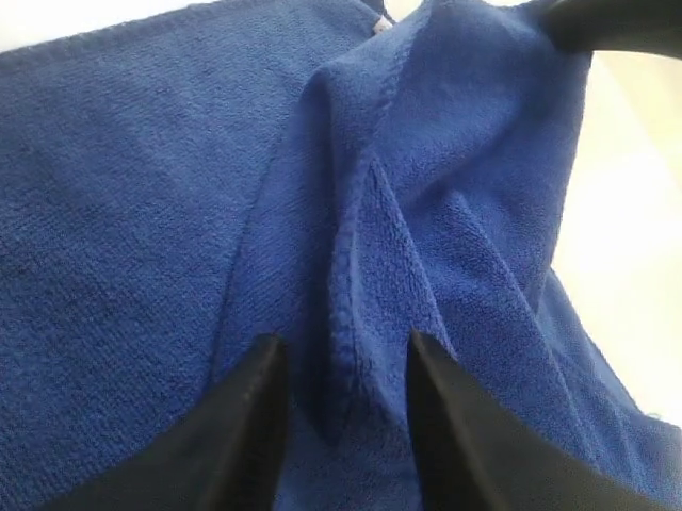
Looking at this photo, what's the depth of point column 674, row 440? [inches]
10.6 inches
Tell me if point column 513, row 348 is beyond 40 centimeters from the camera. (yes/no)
No
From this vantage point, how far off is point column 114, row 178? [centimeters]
13.1 centimeters
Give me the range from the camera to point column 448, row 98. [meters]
0.212 meters
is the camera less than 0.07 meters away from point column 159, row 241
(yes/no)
No
